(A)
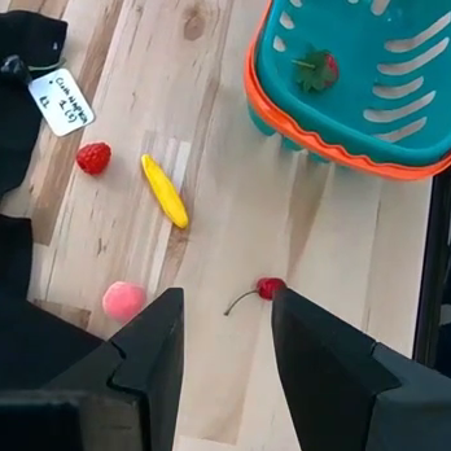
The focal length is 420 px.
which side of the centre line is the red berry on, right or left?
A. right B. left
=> B
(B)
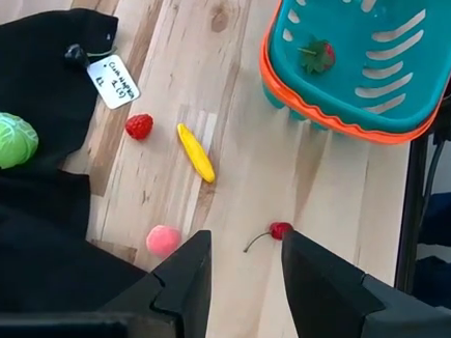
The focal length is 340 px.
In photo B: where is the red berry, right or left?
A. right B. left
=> B
